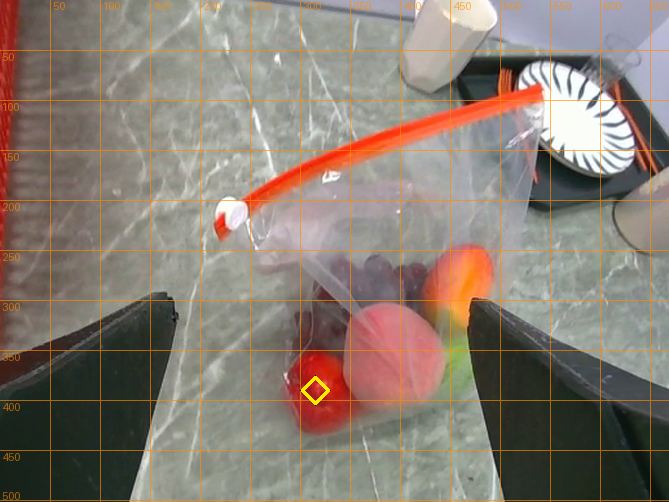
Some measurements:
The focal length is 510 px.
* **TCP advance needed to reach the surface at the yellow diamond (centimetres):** 6.9
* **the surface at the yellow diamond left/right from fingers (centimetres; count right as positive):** -1.3
